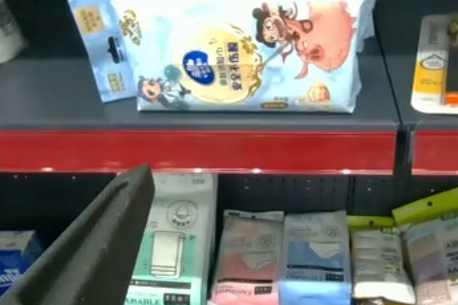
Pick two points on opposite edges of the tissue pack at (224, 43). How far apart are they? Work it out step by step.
Actual size: about 19.2 cm
Opposite edges: (124, 43), (360, 43)
Size in pixels = 360 - 124 = 236 px
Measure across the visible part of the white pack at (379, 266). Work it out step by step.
Actual size: about 8.6 cm
Opposite edges: (353, 268), (402, 266)
Size in pixels = sqrt((402 - 353)^2 + (268 - 266)^2) = 49 px
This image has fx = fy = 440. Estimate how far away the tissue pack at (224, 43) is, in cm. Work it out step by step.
Depth = focal length * actual size / size in pixels = 440 * 19.2 / 236 = 35.8 cm
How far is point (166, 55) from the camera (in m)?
0.356
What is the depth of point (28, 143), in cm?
40.1
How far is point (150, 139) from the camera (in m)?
0.388
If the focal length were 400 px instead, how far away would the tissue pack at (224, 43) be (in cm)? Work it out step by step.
Depth = focal length * actual size / size in pixels = 400 * 19.2 / 236 = 32.5 cm
